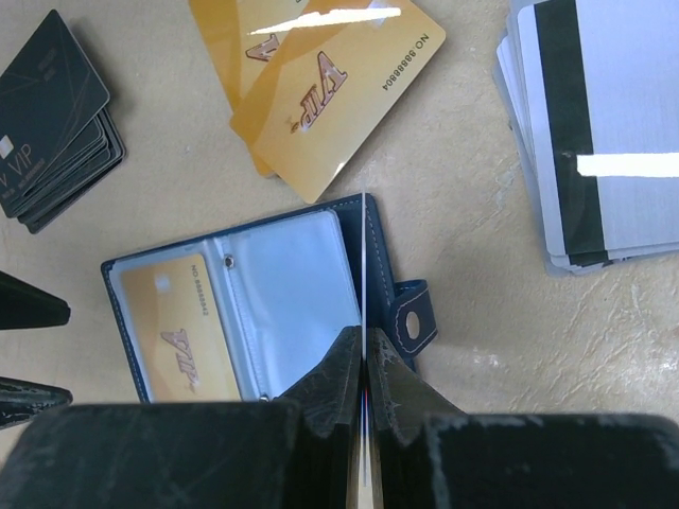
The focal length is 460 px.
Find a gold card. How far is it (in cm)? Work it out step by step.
Location: (358, 48)
Edge pixels: (280, 39), (380, 119)
Span in pixels = sqrt((380 - 280)^2 + (119 - 39)^2) = 128 px
Real span: about 5.4 cm
Depth = focal length * real span / span in pixels = 460 * 5.4 / 128 = 19.4 cm
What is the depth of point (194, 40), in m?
0.21
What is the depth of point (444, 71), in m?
0.18
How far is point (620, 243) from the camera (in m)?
0.15
